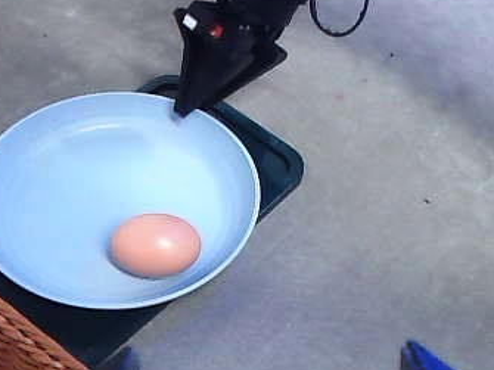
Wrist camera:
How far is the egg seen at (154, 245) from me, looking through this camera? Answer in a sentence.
From where the picture was taken, the egg seen at (154, 245) is about 458 millimeters away.
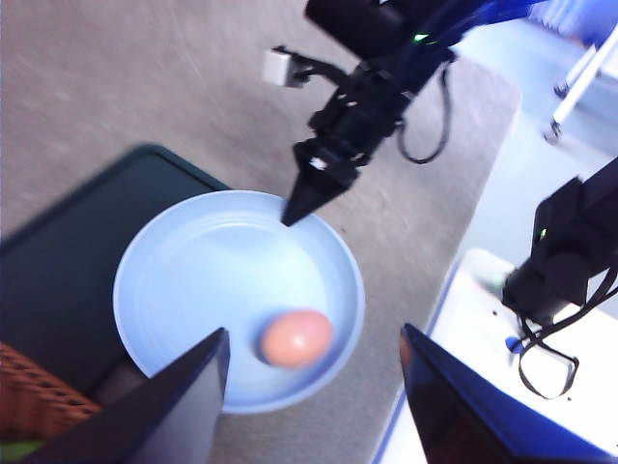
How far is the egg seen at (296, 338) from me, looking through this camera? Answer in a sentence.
From where the picture was taken, the egg seen at (296, 338) is about 343 millimeters away.
